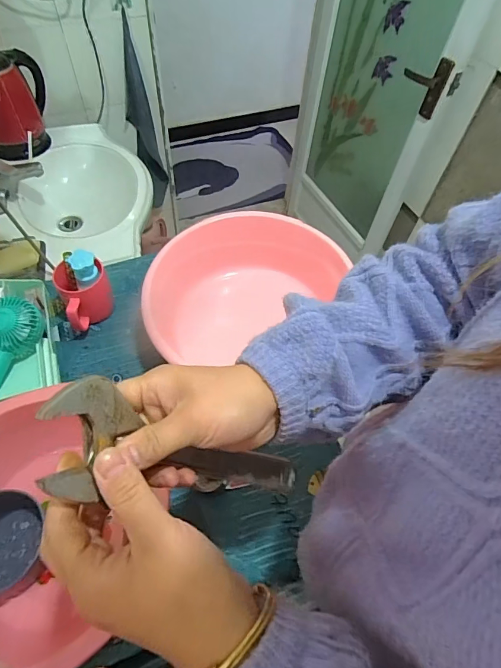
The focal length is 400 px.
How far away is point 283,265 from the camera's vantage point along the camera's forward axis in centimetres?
75.4

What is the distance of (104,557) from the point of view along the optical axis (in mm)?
210

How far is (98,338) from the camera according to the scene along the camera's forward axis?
680 mm

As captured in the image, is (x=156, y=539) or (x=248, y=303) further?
(x=248, y=303)

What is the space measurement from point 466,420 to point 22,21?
1321 millimetres

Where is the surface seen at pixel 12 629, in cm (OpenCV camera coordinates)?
(-27.7, 33.7, 47.9)

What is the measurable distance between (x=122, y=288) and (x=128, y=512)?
22.90 inches

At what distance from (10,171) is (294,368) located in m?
0.895

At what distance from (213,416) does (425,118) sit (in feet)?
3.763

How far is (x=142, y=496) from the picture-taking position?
0.702ft

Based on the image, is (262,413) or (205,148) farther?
(205,148)

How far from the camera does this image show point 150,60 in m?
1.135

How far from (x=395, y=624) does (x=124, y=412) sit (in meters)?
0.178

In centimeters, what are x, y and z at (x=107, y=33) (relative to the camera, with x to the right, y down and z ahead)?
(-40.5, -85.0, 102.4)

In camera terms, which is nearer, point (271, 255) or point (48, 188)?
point (271, 255)

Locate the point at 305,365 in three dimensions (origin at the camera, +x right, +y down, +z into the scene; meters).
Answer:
(0.035, 0.019, 0.264)

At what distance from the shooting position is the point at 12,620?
0.482 meters

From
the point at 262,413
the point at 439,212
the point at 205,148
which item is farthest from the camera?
the point at 205,148

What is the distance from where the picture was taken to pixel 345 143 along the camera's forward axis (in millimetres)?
1368

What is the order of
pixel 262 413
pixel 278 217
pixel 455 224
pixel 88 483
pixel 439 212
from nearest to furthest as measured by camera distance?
pixel 88 483
pixel 262 413
pixel 455 224
pixel 278 217
pixel 439 212

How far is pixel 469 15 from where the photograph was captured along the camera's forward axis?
829 mm

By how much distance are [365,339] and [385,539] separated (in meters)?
0.121

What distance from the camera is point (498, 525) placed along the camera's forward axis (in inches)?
6.96
